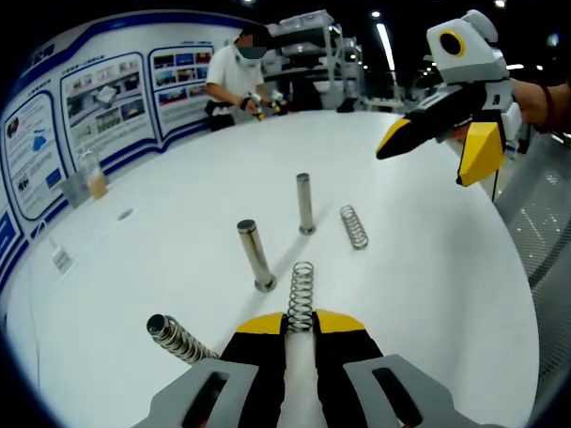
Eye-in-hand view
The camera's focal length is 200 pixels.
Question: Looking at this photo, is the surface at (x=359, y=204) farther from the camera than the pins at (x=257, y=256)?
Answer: yes

